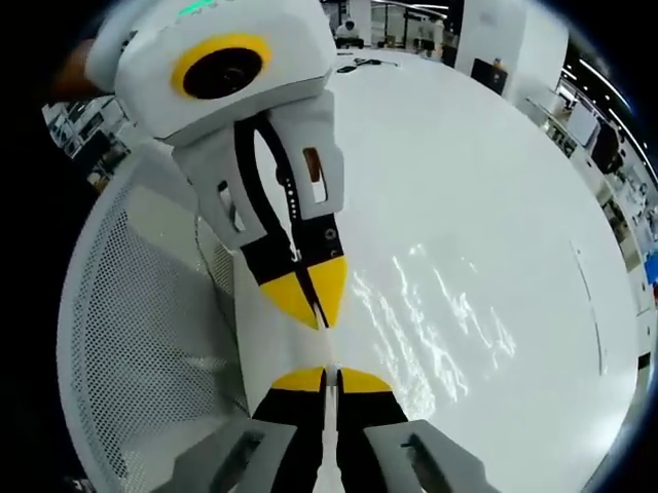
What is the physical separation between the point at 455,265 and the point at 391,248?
80mm

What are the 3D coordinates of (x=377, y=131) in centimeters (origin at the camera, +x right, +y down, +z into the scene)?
(8.6, -23.8, 33.3)

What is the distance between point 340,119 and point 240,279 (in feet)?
1.15

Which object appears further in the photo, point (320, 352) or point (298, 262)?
point (320, 352)

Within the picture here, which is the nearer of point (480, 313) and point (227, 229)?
point (227, 229)

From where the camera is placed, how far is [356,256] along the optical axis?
22.8 cm

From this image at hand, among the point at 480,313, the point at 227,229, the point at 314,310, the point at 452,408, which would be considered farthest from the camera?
the point at 480,313

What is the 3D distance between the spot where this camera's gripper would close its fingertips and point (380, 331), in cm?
7.6

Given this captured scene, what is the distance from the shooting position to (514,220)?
0.24m

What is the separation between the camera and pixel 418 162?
0.29 meters

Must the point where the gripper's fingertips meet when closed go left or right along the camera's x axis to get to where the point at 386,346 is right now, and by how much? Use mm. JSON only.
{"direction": "right", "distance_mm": 41}

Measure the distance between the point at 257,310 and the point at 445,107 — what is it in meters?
0.64

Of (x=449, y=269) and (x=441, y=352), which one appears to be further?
(x=449, y=269)

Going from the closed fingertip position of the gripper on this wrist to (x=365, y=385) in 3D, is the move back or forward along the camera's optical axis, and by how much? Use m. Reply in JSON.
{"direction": "back", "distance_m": 0.043}

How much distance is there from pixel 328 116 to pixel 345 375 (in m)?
0.12

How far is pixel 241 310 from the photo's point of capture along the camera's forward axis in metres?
0.21

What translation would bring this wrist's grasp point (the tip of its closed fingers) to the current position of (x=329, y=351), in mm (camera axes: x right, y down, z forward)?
(-12, 25, 60)

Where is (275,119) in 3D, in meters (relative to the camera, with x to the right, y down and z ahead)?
(-0.024, -0.062, 0.076)

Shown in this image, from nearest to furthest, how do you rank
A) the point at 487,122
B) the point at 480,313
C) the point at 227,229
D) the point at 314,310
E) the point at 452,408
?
the point at 227,229, the point at 314,310, the point at 452,408, the point at 480,313, the point at 487,122

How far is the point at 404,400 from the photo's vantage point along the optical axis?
0.16 metres

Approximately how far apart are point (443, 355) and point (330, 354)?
0.11 m

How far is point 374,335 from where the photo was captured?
19.2 cm

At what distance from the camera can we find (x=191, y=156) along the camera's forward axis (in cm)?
7.3

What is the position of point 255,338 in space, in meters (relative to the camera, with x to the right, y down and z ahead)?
(-0.073, 0.073, 0.195)

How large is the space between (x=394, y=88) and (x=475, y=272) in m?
0.57

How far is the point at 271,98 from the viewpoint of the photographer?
0.209ft

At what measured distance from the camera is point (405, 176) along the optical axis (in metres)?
0.28
